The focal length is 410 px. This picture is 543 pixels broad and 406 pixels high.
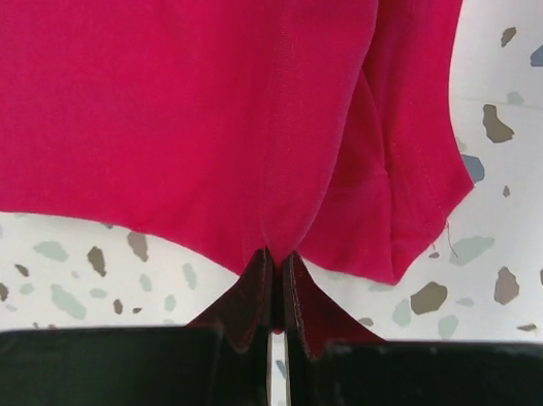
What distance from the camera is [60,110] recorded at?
20.7 cm

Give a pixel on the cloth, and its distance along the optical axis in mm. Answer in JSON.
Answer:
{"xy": [181, 92], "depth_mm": 196}

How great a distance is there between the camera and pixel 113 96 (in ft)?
0.662

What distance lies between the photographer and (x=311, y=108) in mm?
149

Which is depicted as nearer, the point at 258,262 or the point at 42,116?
the point at 258,262

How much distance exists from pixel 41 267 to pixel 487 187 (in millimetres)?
255

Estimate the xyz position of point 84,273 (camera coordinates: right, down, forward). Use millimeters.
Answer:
(-113, 43, 245)

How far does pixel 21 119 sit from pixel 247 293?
0.579 ft

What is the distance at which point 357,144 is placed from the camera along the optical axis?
7.15 inches

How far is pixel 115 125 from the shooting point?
20.6 centimetres

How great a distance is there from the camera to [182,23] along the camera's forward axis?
187 mm

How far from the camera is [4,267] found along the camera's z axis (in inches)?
10.03

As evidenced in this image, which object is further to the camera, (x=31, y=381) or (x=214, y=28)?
(x=214, y=28)

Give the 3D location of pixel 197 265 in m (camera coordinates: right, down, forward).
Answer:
(-0.042, 0.035, 0.229)

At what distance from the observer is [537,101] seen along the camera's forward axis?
0.566 feet

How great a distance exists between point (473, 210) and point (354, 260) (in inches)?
2.43

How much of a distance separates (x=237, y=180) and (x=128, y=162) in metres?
0.059

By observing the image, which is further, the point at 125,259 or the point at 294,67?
the point at 125,259
